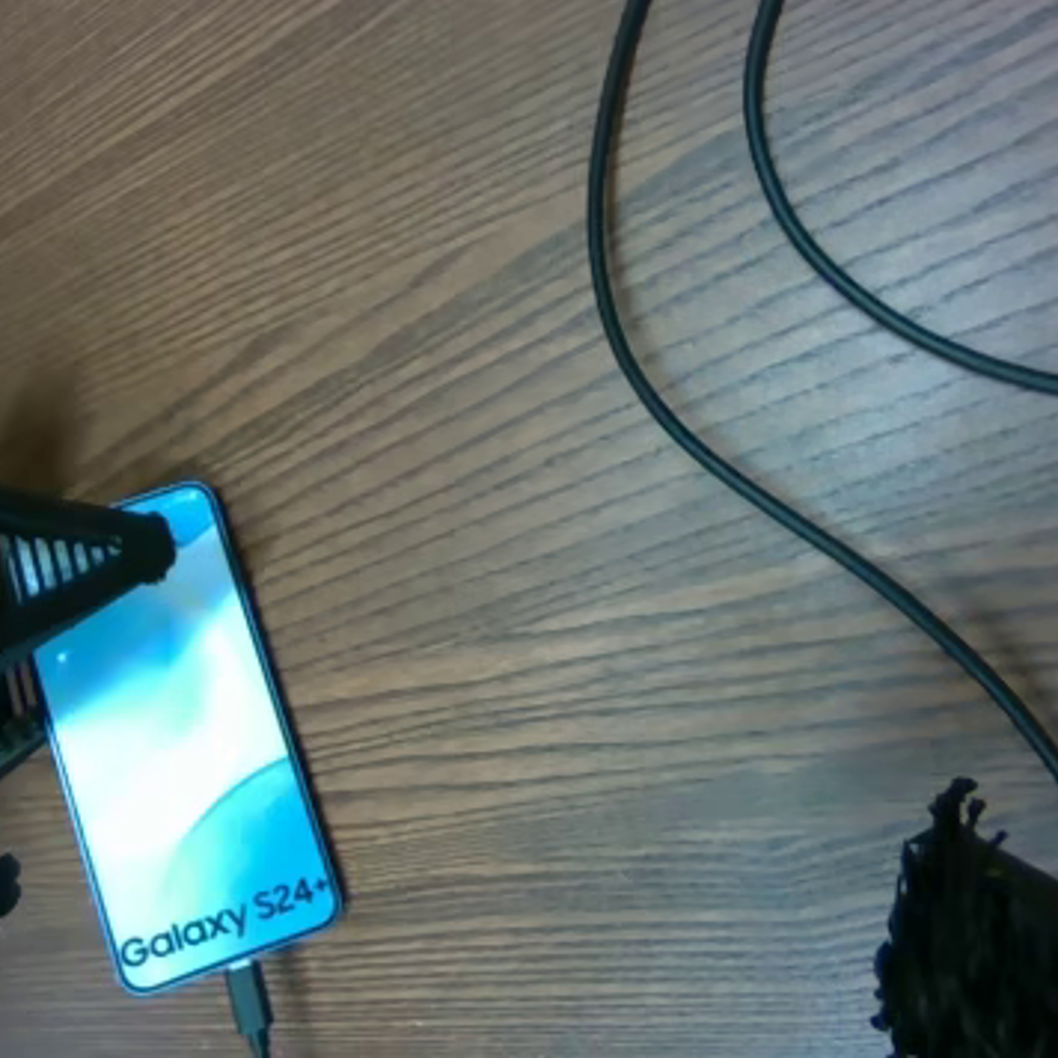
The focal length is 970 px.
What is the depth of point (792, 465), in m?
0.26
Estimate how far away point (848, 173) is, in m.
0.26
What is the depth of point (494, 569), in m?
0.30
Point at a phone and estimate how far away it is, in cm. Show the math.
Pixel: (173, 747)
Endpoints: (60, 770), (279, 703)
Size in the image = √((279 − 60)² + (770 − 703)²) = 229 px
True size ≈ 8.4 cm
Depth = focal length × true size ÷ size in the image = 970 × 8.4 ÷ 229 = 35.6 cm
